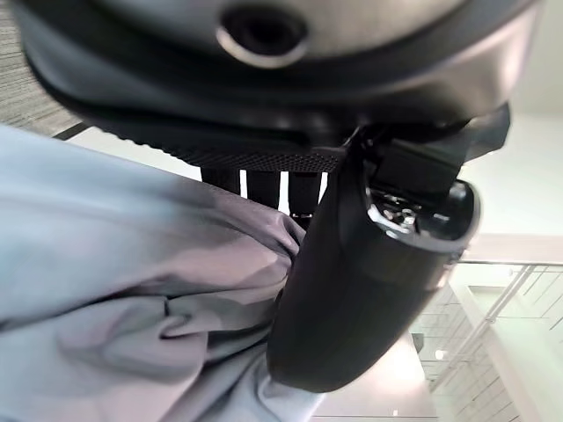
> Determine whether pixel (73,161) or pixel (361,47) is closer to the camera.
Pixel (361,47)
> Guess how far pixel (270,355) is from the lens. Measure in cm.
9.3 cm
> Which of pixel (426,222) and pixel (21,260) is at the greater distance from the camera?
Pixel (21,260)
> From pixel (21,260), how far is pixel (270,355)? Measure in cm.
9.6 cm
